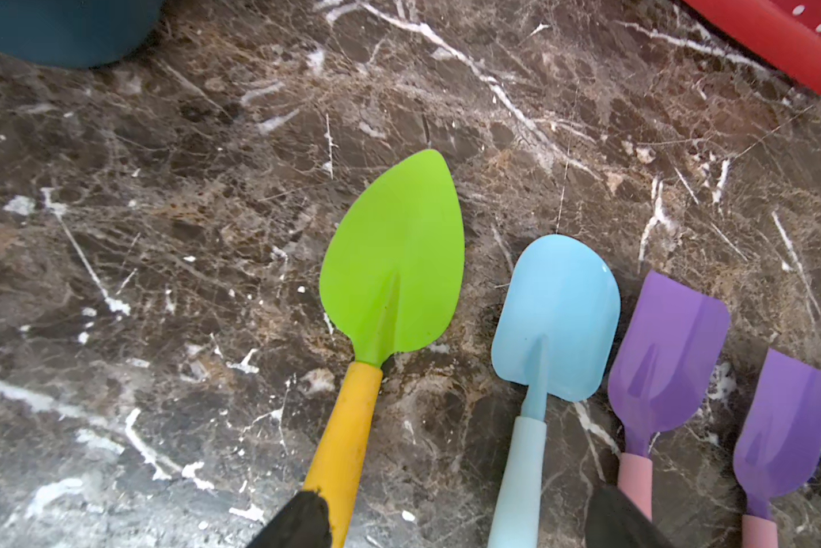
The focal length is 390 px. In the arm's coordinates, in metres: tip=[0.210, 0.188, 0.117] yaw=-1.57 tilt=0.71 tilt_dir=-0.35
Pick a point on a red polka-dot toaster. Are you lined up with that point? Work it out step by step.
Red polka-dot toaster: pixel (818, 6)
Where the gripper would land if lowered straight down: (400, 434)
Offset right in the image ≈ 0.280 m
Offset up in the image ≈ 0.270 m
Image right, in the arm's axes = (cos(yaw), sin(yaw)) = (cos(-1.57), sin(-1.57)) = (0.001, -1.000)
Image up, in the arm's axes = (-sin(yaw), cos(yaw)) = (1.000, 0.001)
Move = offset right × image right + offset up × image up = 0.280 × (0.001, -1.000) + 0.270 × (1.000, 0.001) = (0.270, -0.280) m
Target = tip + move = (0.210, 0.188) + (0.270, -0.280) = (0.480, -0.092) m
Distance to move = √(0.270² + (-0.280)²) = 0.389 m
Lined up (within 0.02 m)? 0.389 ≥ 0.02, so no
